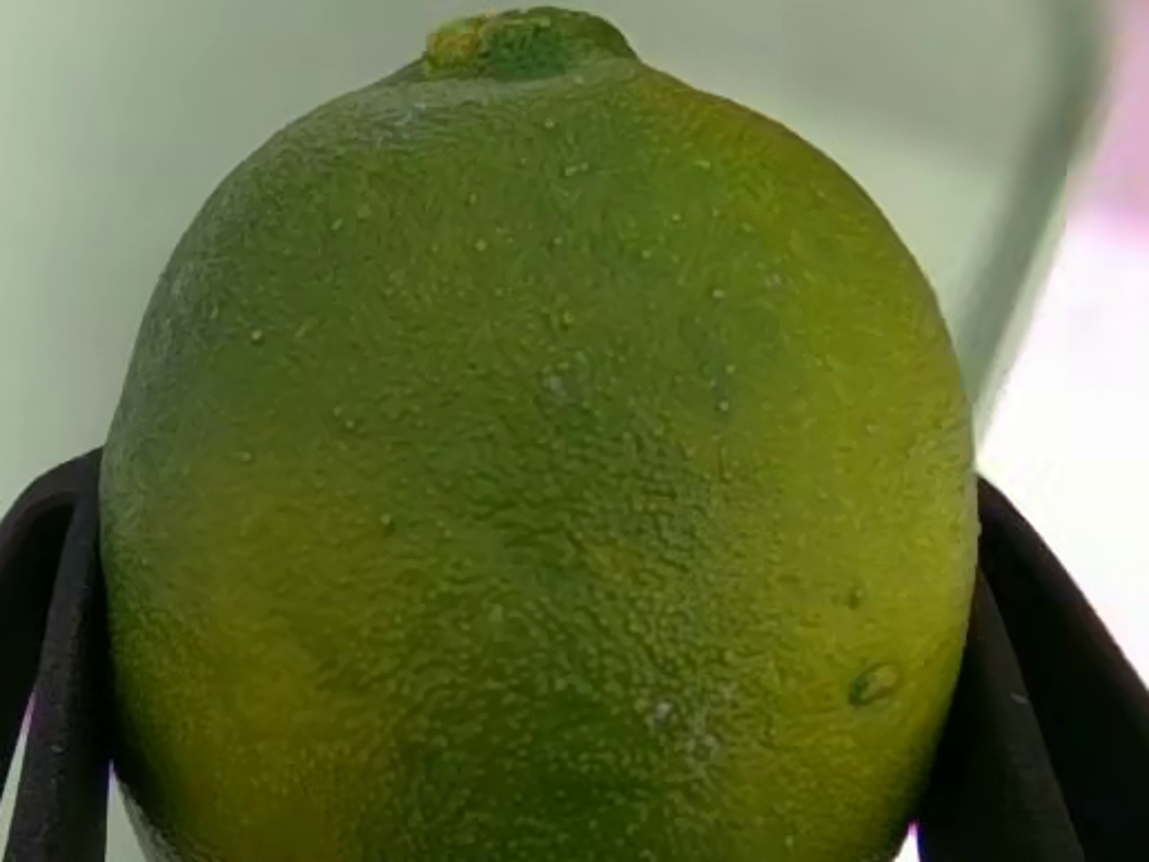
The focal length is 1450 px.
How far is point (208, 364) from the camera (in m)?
0.098
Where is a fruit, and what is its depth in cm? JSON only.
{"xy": [537, 475], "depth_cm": 8.6}
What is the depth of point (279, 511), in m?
0.092
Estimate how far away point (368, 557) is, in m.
0.088
